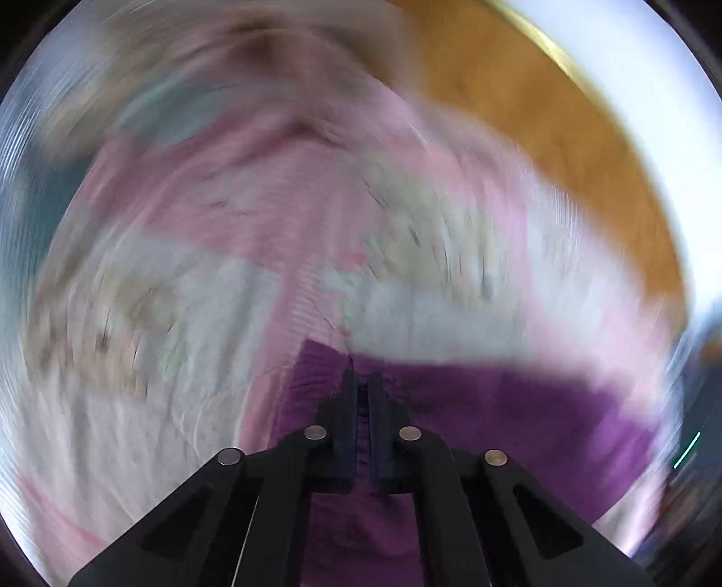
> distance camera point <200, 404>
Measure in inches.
6.4
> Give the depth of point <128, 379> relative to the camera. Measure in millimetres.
145
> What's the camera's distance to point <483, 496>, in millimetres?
59
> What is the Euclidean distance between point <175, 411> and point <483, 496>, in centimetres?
19.2
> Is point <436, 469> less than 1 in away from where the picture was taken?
no
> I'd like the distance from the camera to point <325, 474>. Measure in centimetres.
7.0
